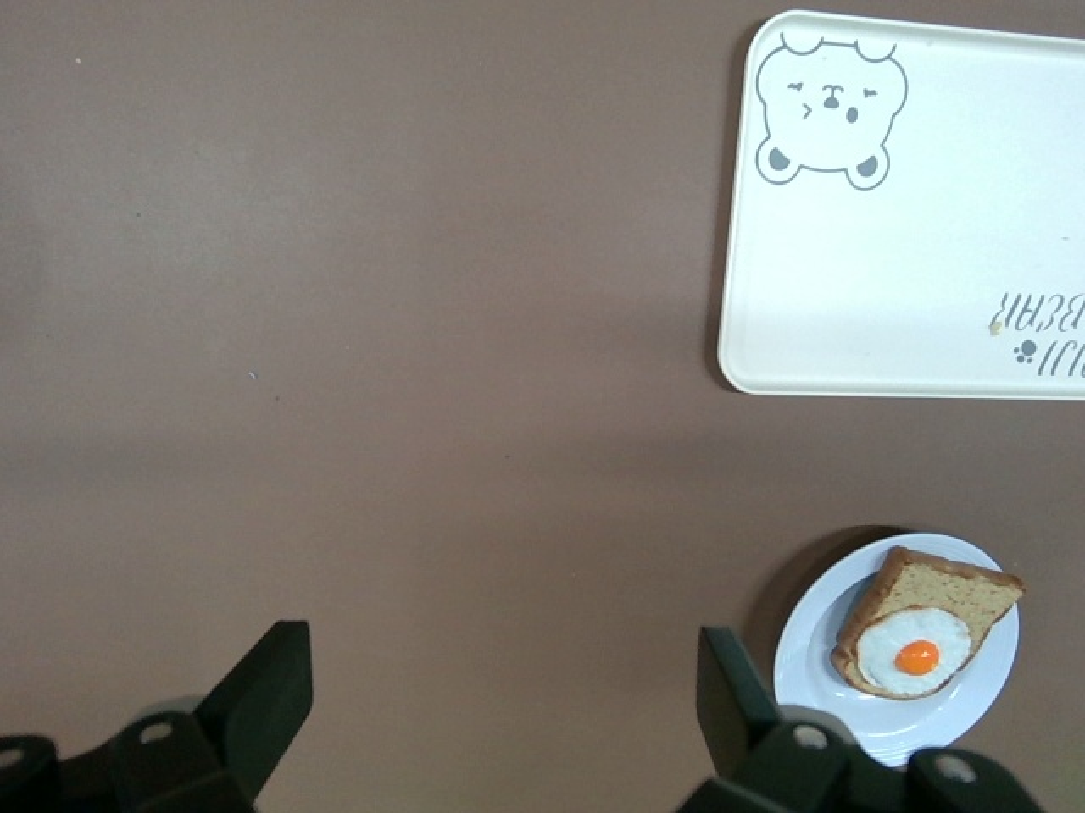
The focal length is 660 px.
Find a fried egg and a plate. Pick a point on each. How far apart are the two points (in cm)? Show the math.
Fried egg: pixel (909, 651), depth: about 53.1 cm
Plate: pixel (890, 729), depth: about 57.2 cm
Gap across the image: about 8.4 cm
Depth gap = 57.2 - 53.1 = 4.1 cm
Distance = sqrt(gap across the image^2 + depth gap^2) = sqrt(8.4^2 + 4.1^2) = 9.3 cm
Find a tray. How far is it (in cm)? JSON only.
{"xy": [906, 244], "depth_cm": 50.0}
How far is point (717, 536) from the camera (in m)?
0.536
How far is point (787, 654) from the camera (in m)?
0.531
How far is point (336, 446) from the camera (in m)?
0.479
